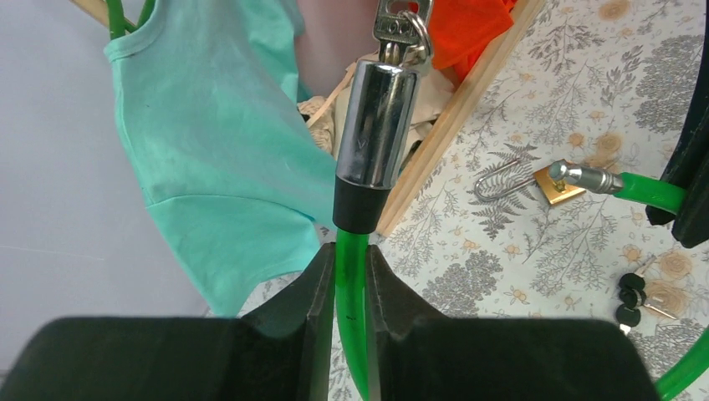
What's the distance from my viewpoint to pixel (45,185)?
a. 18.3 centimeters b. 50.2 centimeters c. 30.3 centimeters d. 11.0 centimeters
b
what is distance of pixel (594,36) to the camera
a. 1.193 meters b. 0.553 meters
b
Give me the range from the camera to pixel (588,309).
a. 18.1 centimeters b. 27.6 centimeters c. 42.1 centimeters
c
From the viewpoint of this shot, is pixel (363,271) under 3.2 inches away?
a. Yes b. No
b
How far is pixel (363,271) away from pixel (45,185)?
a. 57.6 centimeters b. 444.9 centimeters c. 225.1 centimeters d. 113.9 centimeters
a
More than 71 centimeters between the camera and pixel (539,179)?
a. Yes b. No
b
